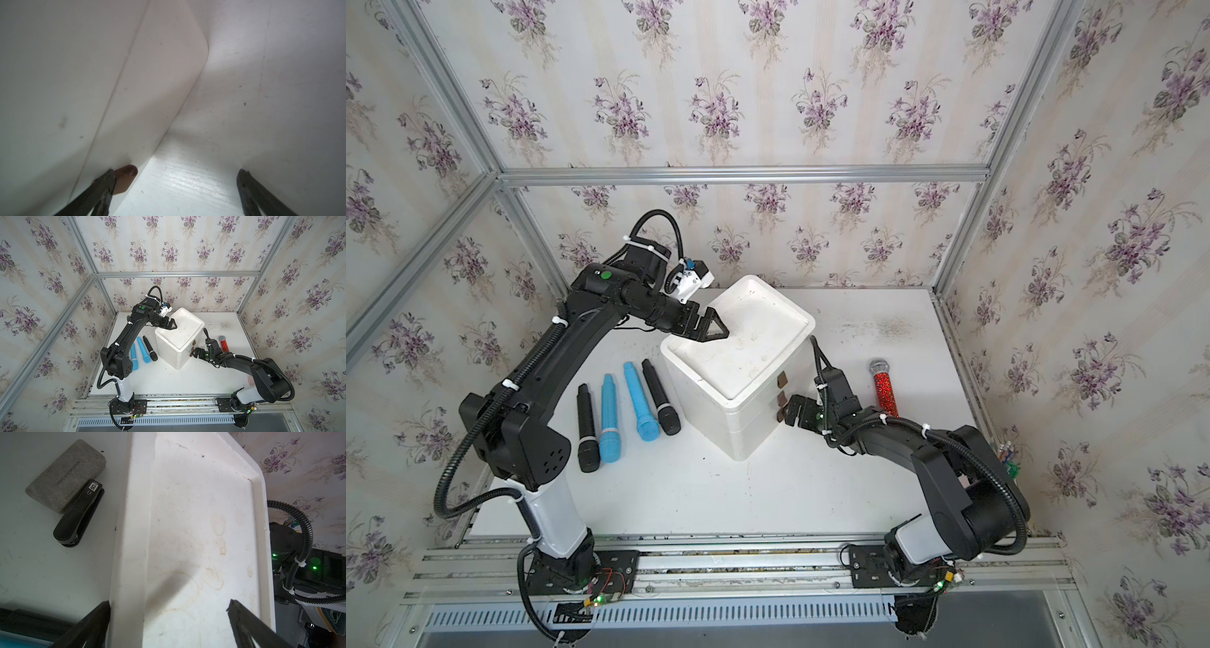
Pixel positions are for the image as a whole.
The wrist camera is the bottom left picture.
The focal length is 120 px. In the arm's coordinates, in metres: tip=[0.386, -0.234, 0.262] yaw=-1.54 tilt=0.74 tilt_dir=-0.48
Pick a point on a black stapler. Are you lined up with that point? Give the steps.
Black stapler: at (80, 516)
Spot straight below the gripper: (164, 601)
Gap right in the picture: about -0.112 m
Gap up in the picture: about 0.116 m
Picture right, in the arm's axes = (cos(yaw), sin(yaw)) = (cos(-1.54), sin(-1.54)) = (0.031, -1.000)
Picture up, in the arm's axes = (-sin(yaw), cos(yaw)) = (1.000, 0.031)
Move = gap right * picture right + gap up * picture up = -0.112 * (0.031, -1.000) + 0.116 * (1.000, 0.031) = (0.113, 0.116) m
Target = tip + move = (0.386, -0.234) + (0.113, 0.116) = (0.499, -0.118) m
Length of the move = sqrt(0.113^2 + 0.116^2) = 0.162 m
Lined up (within 0.02 m)? 0.162 >= 0.02, so no
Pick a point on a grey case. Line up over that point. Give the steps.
Grey case: at (65, 476)
Spot straight below the gripper: (164, 601)
Gap right in the picture: about -0.151 m
Gap up in the picture: about 0.199 m
Picture right, in the arm's axes = (cos(yaw), sin(yaw)) = (cos(-1.54), sin(-1.54)) = (0.031, -1.000)
Picture up, in the arm's axes = (-sin(yaw), cos(yaw)) = (1.000, 0.031)
Move = gap right * picture right + gap up * picture up = -0.151 * (0.031, -1.000) + 0.199 * (1.000, 0.031) = (0.194, 0.157) m
Target = tip + move = (0.386, -0.234) + (0.194, 0.157) = (0.580, -0.077) m
Length of the move = sqrt(0.194^2 + 0.157^2) = 0.250 m
Lined up before the move (within 0.02 m)? 0.250 >= 0.02, so no
